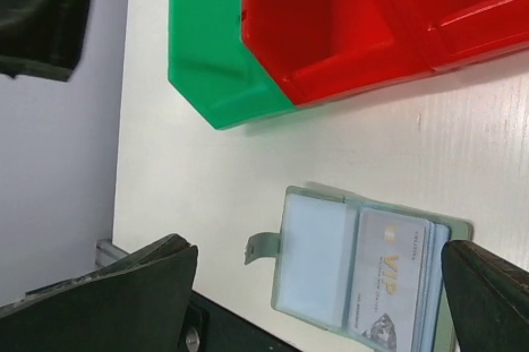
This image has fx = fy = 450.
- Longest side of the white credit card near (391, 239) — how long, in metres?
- 0.09 m.
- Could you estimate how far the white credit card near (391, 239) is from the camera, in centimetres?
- 30 cm.
